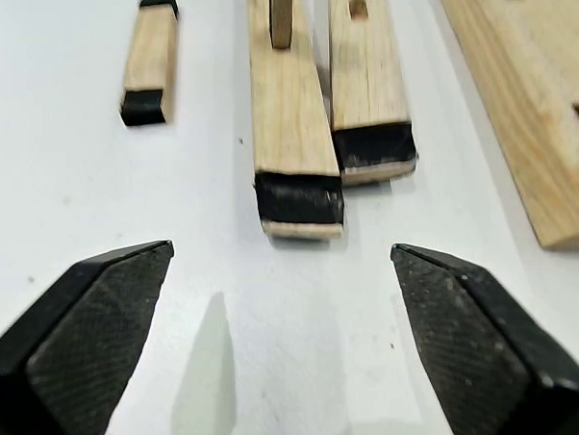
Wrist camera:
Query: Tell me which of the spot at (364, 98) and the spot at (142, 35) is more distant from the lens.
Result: The spot at (142, 35).
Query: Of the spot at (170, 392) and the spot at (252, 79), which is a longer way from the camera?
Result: The spot at (252, 79) is farther.
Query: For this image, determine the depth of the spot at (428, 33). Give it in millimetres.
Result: About 206 millimeters.
